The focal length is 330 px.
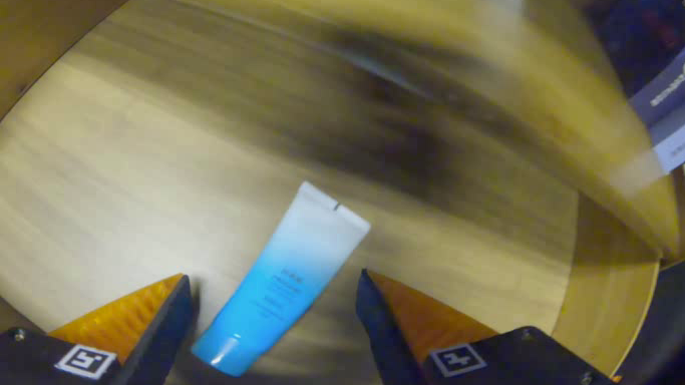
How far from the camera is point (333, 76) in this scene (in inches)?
8.89

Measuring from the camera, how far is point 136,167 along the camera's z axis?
0.165m

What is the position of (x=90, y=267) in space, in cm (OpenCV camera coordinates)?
(-13.4, 5.3, 13.7)

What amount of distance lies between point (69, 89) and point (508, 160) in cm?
35.1

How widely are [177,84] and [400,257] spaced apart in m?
0.195

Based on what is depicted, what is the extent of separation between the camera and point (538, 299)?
0.223m

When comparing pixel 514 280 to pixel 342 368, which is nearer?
pixel 342 368

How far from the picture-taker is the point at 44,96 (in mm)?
153

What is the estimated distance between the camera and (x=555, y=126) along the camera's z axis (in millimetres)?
112

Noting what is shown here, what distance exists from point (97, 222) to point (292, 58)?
0.186m

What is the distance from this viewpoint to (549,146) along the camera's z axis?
10.7 centimetres

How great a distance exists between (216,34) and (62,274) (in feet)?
0.737

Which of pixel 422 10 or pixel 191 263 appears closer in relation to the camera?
pixel 422 10

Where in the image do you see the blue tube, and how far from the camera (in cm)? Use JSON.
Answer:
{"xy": [282, 278], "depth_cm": 14.1}

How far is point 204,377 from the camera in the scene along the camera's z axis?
0.456ft

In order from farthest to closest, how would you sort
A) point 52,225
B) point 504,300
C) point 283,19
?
point 504,300, point 52,225, point 283,19

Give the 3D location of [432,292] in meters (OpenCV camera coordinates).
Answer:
(0.059, 0.072, 0.193)

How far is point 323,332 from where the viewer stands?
0.550 ft
